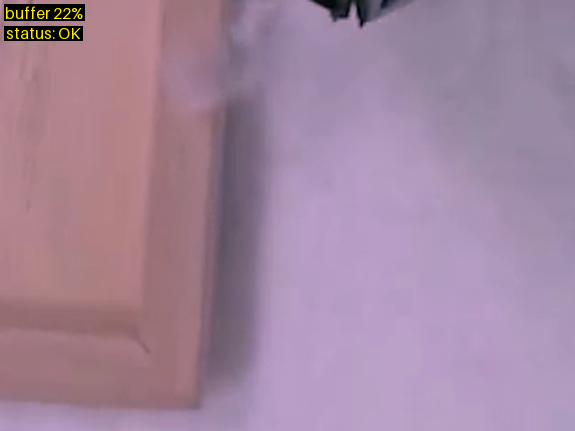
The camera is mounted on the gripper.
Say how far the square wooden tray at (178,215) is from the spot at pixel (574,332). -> 5.5 cm
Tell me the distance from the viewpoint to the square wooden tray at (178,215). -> 11.6 cm
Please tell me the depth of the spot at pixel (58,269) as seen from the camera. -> 11.6 cm
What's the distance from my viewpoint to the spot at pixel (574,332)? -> 11.2 cm
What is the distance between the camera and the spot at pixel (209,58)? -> 11.9 cm
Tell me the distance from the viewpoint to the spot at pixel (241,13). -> 12.0 cm
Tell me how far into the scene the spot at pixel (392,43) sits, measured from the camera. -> 11.8 cm
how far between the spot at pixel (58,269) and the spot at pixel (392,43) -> 5.6 cm
